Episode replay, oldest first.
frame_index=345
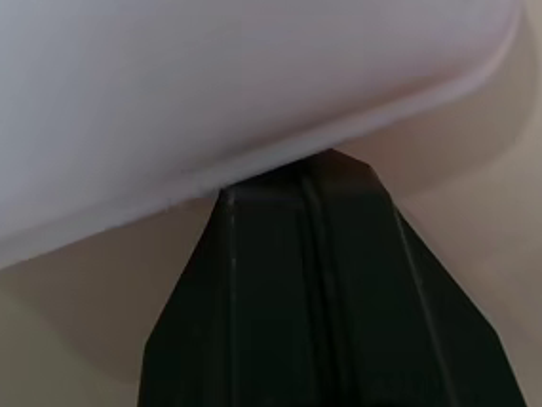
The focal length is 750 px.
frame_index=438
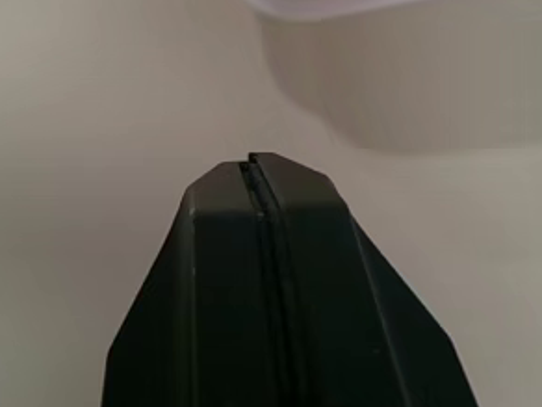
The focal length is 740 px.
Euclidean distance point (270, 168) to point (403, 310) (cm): 2.7
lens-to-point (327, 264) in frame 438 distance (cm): 6.9
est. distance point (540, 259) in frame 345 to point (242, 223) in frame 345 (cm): 5.0
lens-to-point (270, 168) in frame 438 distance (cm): 8.7
